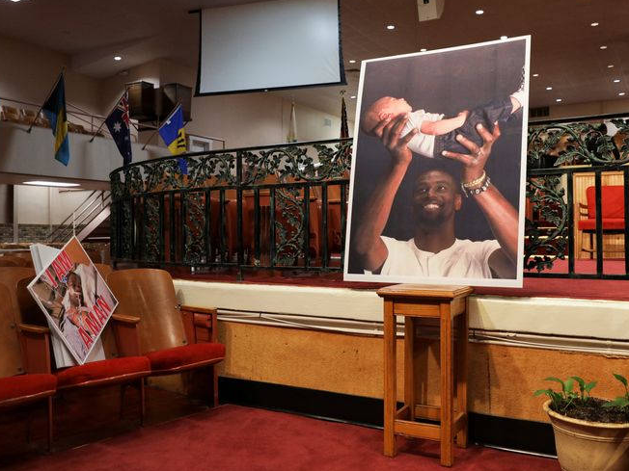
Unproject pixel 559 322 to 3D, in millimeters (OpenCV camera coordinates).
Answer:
(1230, 436, 2858)

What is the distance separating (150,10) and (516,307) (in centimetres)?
989

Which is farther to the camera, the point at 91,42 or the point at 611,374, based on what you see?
the point at 91,42

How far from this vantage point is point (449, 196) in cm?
301

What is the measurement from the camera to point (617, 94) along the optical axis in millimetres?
15749

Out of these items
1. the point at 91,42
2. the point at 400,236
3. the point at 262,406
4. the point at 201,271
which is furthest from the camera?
the point at 91,42

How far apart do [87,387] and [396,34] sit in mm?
10069

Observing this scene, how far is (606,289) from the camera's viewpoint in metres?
3.40

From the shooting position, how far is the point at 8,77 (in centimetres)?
1310

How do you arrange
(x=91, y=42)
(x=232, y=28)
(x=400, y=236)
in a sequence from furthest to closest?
(x=91, y=42) → (x=232, y=28) → (x=400, y=236)

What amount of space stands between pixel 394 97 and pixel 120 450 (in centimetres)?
248

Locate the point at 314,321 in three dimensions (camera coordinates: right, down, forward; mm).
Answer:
(-2, 540, 3615)

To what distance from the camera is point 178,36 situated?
12.1 meters

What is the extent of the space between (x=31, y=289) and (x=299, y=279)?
1.77m

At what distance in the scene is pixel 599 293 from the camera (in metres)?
3.16

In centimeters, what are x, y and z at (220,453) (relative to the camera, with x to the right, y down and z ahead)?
(-50, 115, 306)

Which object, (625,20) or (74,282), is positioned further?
(625,20)

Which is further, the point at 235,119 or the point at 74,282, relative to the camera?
the point at 235,119

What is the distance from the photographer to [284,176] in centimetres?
394

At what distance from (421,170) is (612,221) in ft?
12.0

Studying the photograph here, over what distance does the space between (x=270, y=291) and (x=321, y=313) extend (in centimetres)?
42

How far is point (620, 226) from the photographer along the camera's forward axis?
5.75 m

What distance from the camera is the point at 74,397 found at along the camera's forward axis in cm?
420
